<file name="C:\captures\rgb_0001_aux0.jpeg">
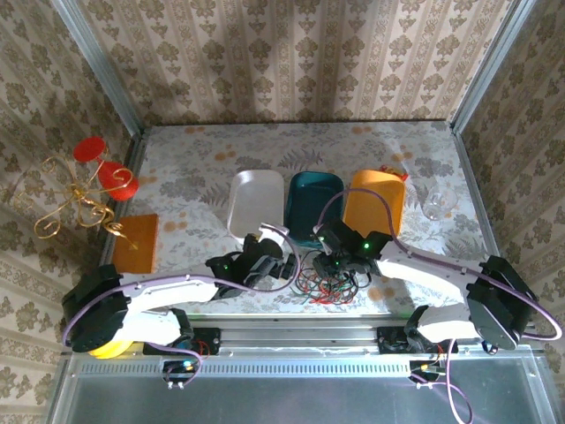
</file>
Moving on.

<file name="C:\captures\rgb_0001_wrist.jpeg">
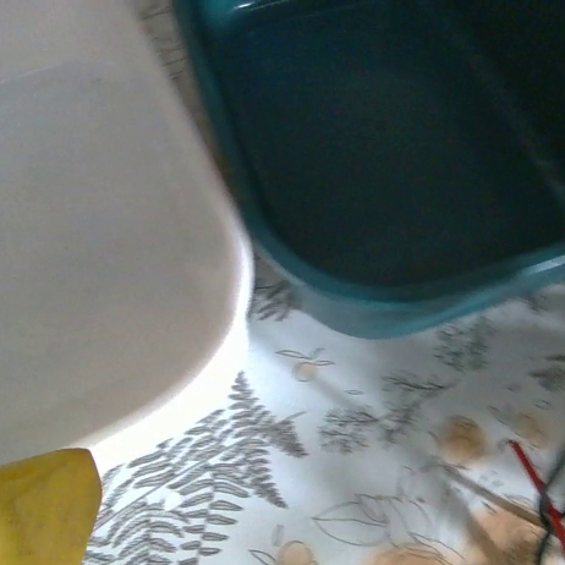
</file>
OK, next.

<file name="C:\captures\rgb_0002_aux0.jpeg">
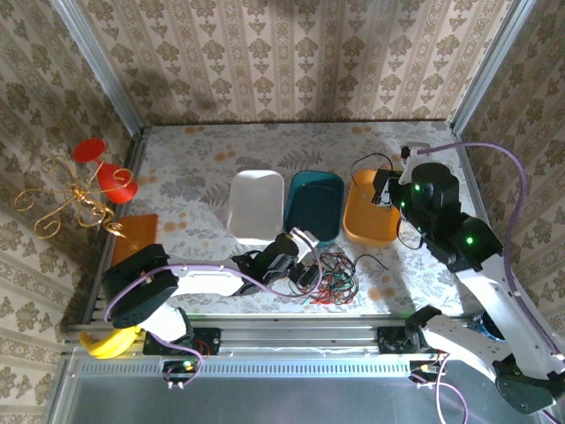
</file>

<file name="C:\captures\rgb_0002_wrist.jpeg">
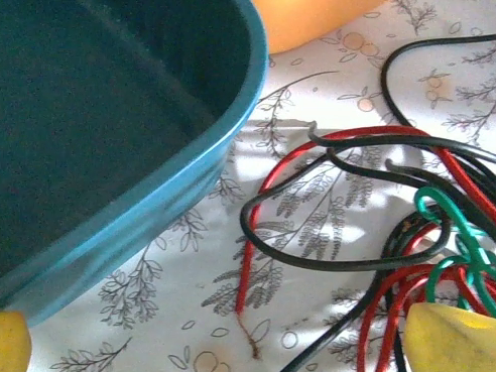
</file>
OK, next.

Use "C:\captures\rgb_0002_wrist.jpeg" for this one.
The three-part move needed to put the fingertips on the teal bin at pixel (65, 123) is 0.070 meters left, 0.016 meters up and 0.111 meters forward.
